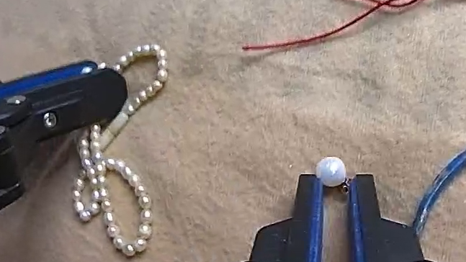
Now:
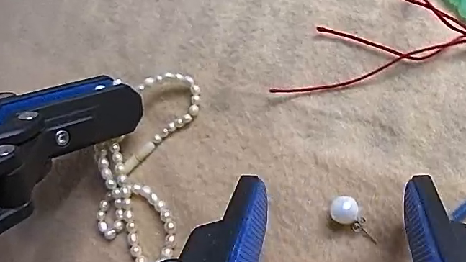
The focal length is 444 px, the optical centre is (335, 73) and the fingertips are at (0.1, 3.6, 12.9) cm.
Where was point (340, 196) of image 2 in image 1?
[324, 157]
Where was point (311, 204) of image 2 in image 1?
[293, 168]
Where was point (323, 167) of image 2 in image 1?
[303, 127]
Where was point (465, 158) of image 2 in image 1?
[455, 109]
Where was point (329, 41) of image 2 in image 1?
out of view
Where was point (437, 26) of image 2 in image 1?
out of view
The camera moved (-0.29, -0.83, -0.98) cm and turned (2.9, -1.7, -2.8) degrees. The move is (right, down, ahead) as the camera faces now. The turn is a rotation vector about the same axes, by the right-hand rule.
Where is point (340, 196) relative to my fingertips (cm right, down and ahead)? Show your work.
In image 1: (324, 157)
Lens distortion: too large to triangulate
Depth ≈ 13.8 cm
Right of the camera = (x − centre x) × depth / focal length = (340 − 335) × 13.8 / 444 = 0.2 cm
Down from the camera = (y − centre y) × depth / focal length = (196 − 73) × 13.8 / 444 = 3.8 cm
Offset = (right, down, depth) − fingertips = (0.2, 3.8, 13.8) − (0.1, 3.6, 12.9) = (0.1, 0.2, 0.9) cm
Between the fingers? maybe
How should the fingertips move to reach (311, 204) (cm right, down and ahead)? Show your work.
In image 1: (293, 168)
Lens distortion: too large to triangulate
Depth ≈ 13.9 cm
Right of the camera = (x − centre x) × depth / focal length = (311 − 335) × 13.9 / 444 = -0.8 cm
Down from the camera = (y − centre y) × depth / focal length = (204 − 73) × 13.9 / 444 = 4.1 cm
Offset = (right, down, depth) − fingertips = (-0.8, 4.1, 13.9) − (0.1, 3.6, 12.9) = (-0.9, 0.5, 1.0) cm
Between the fingers? maybe
